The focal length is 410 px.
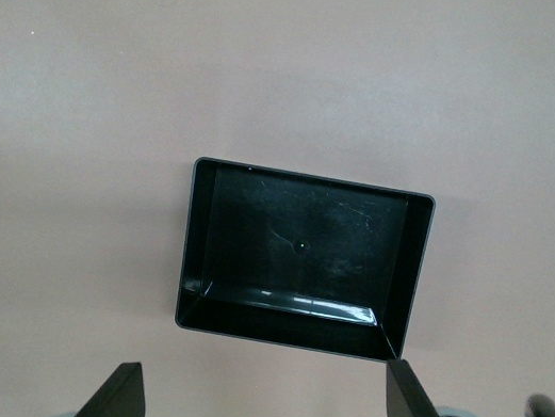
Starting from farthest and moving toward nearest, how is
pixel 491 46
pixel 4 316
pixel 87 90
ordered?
pixel 4 316, pixel 87 90, pixel 491 46

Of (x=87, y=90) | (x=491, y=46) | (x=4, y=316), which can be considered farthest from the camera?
(x=4, y=316)

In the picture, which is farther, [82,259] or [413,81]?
[82,259]

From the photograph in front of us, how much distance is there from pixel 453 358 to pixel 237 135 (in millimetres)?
503

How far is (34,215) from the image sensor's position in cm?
68.1

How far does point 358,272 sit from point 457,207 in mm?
184

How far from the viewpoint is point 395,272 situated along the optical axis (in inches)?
25.01

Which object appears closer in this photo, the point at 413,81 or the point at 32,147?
the point at 413,81

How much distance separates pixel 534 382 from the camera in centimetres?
65.5

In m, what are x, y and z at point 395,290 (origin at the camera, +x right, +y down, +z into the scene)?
(0.181, 0.126, 0.623)

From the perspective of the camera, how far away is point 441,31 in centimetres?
59.8

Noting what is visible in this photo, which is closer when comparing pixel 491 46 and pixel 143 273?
pixel 491 46

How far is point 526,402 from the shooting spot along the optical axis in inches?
25.91

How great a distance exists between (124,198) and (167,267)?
130 millimetres

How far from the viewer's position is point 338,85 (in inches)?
24.38

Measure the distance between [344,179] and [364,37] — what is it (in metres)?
0.211

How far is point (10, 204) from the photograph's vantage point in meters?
0.681

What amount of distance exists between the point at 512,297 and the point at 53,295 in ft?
2.473

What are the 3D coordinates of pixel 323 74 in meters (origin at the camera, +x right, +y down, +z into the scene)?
(0.069, -0.201, 0.619)

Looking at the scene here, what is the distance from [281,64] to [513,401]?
665mm

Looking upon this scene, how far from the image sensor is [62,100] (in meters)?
0.653

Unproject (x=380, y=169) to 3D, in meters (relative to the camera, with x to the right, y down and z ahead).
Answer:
(0.159, -0.060, 0.631)

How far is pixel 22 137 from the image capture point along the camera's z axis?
0.665 meters
